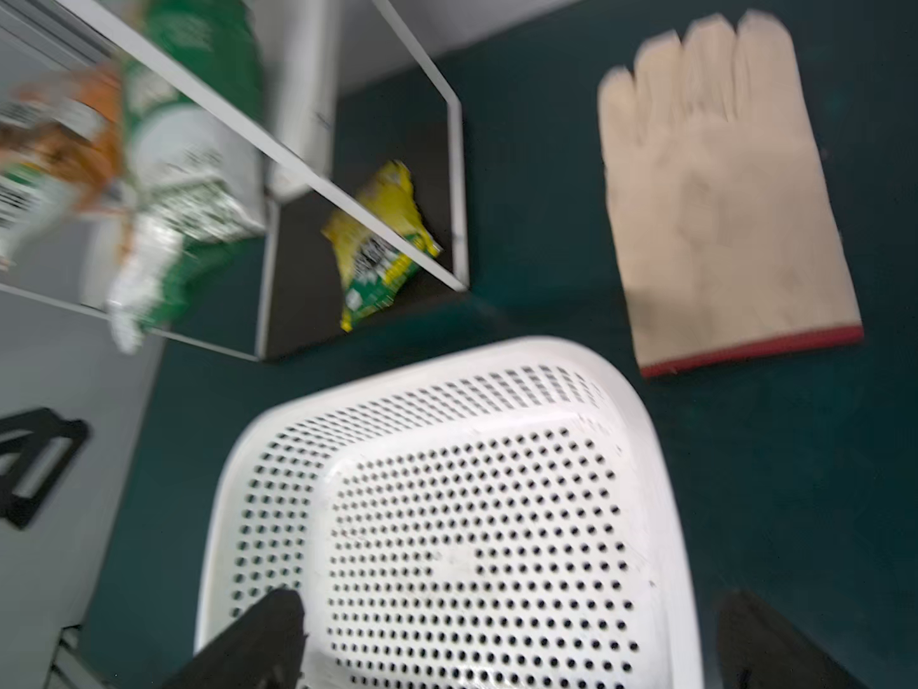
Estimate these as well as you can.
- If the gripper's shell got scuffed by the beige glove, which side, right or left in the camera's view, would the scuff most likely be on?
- right
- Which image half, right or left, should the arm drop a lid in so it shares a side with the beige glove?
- right
